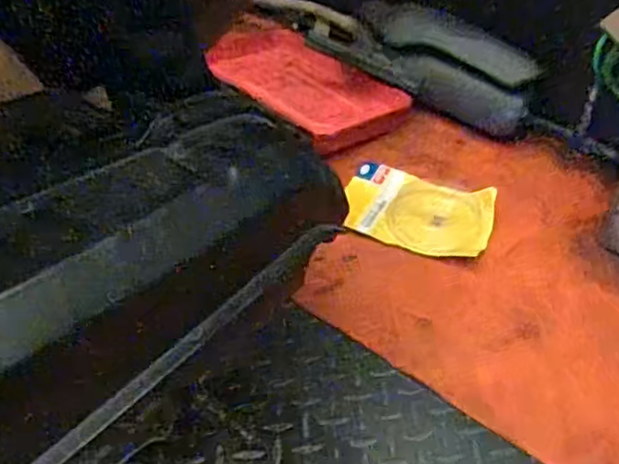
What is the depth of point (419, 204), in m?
0.962
